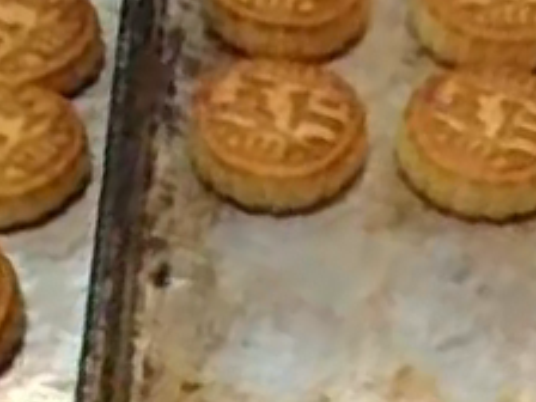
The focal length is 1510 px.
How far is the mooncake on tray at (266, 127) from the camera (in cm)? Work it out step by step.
Edge pixels: (187, 136), (368, 136)
True size ≈ 7.8 cm
Size in the image = 368 - 187 = 181 px
Distance = focal length × true size / size in the image = 1510 × 7.8 / 181 = 65.1 cm
